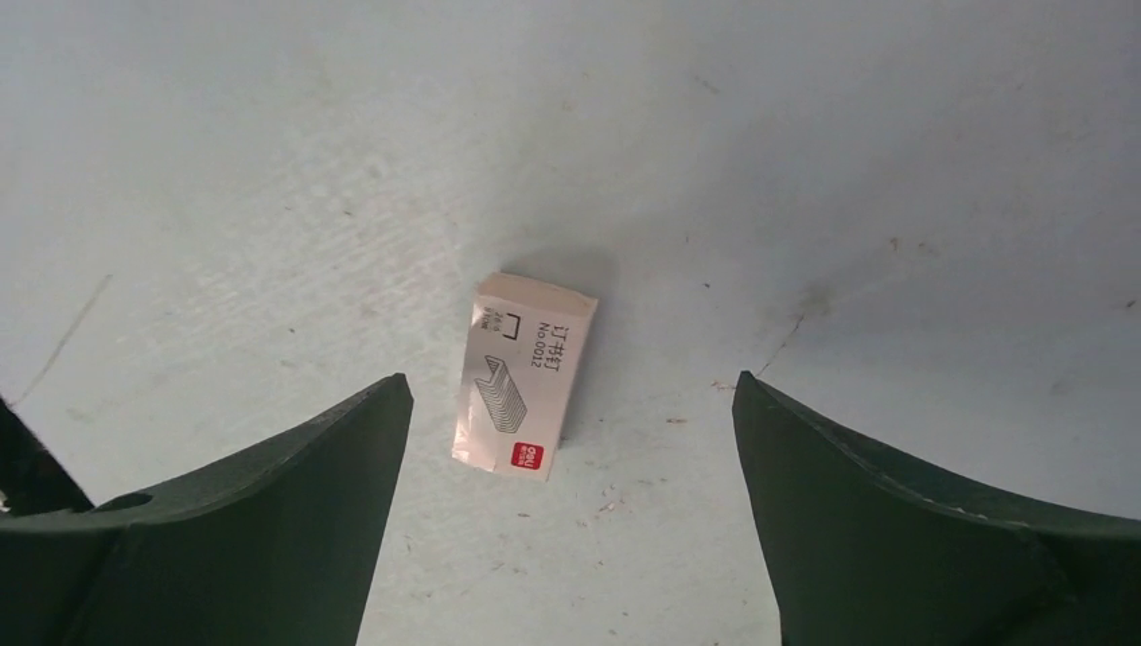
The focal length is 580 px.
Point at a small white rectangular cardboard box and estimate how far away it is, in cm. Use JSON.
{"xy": [533, 316], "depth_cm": 14.9}
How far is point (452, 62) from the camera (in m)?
0.14
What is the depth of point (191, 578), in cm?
6.4
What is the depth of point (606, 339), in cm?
16.7
